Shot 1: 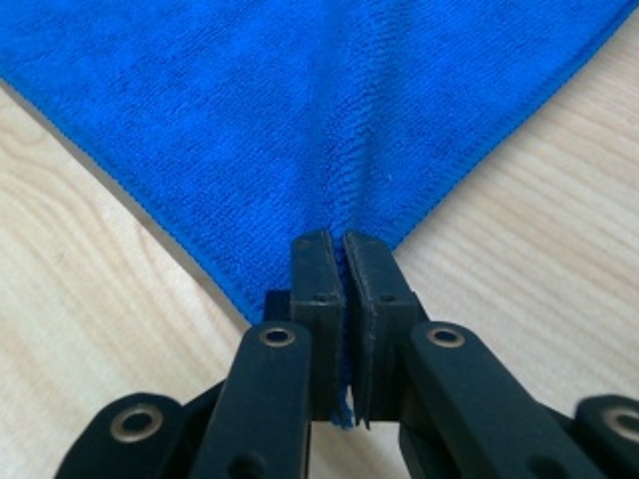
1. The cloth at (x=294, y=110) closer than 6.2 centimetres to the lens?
No
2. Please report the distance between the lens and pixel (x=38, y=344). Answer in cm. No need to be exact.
12
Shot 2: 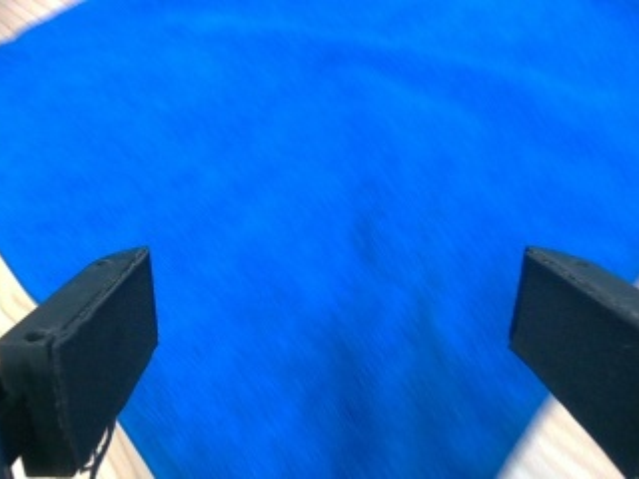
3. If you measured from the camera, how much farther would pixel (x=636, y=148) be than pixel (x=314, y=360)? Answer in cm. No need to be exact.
4
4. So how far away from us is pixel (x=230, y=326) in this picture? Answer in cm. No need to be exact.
14
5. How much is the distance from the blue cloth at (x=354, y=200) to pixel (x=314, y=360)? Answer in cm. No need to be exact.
6
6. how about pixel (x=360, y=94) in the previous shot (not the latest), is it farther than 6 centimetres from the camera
Yes
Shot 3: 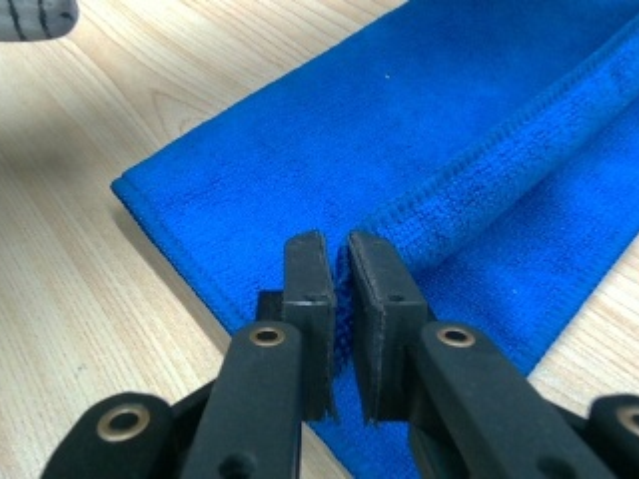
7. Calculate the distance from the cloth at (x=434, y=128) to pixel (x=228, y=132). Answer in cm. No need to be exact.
9
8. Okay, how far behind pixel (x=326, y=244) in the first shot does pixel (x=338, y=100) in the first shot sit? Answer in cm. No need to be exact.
5
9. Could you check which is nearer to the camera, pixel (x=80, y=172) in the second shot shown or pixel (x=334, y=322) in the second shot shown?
pixel (x=334, y=322) in the second shot shown
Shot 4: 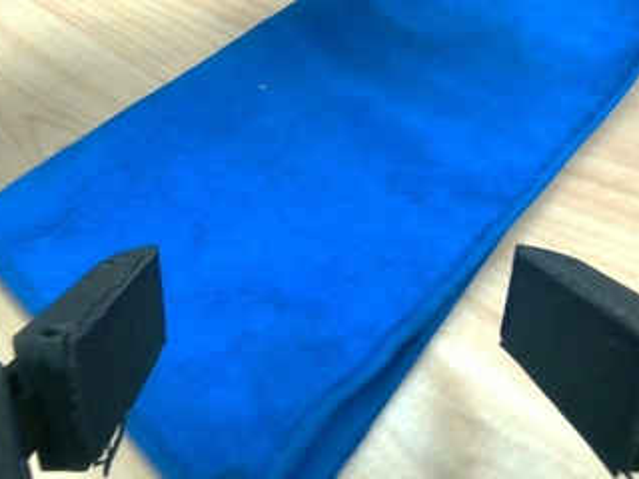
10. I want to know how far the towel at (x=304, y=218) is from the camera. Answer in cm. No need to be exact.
16
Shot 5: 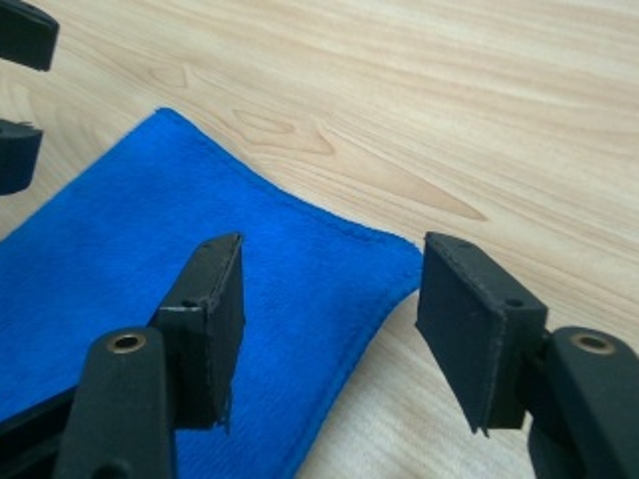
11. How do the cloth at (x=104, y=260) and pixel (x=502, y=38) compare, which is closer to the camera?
cloth at (x=104, y=260)
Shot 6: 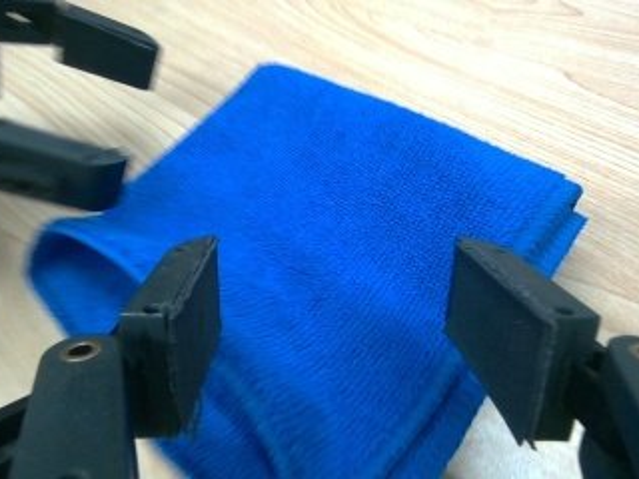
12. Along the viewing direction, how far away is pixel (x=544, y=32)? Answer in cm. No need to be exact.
23
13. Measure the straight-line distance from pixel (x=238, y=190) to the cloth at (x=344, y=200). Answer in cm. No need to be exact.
4
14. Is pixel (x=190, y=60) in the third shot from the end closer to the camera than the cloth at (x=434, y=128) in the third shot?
No
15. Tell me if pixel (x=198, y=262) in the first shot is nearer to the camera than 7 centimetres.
No
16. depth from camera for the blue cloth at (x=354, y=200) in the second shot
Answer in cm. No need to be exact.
16
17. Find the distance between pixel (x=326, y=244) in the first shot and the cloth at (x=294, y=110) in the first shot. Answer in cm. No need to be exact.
7
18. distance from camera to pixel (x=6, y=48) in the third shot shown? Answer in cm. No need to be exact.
24
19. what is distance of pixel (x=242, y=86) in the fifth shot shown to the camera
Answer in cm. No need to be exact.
23
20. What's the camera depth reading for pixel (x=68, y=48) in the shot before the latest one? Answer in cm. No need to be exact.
27
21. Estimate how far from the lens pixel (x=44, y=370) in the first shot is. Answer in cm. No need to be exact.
12
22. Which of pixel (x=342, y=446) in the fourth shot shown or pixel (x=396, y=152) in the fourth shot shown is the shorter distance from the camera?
pixel (x=342, y=446) in the fourth shot shown
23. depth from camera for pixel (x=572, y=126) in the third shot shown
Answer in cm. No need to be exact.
16
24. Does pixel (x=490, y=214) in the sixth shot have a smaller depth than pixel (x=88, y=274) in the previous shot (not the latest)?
Yes
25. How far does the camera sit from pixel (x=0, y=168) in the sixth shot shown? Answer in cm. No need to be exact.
12
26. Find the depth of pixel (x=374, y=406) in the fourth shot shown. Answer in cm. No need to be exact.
13
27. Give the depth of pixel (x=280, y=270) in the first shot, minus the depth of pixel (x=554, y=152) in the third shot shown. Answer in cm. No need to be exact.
-5
